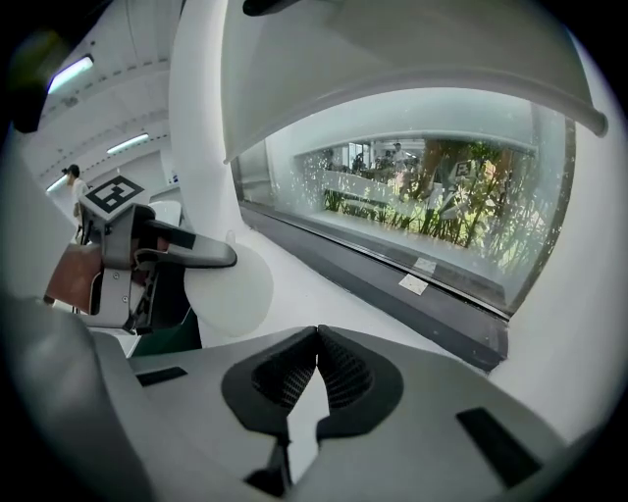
Can you tell me whether pixel <329, 251> or pixel <245, 350> is closer to the camera?
Answer:
Should be pixel <245, 350>.
Find the depth of pixel <299, 265>. Give it in cm.
Answer:
Pixel <299, 265> sits about 38.1 cm away.
Compare the depth of pixel <436, 334> and pixel <392, 250>; which is closer to the camera?
Answer:
The nearer one is pixel <436, 334>.
From the camera, how far is pixel <369, 346> (cm)?
Answer:
Somewhere near 7.1 cm.
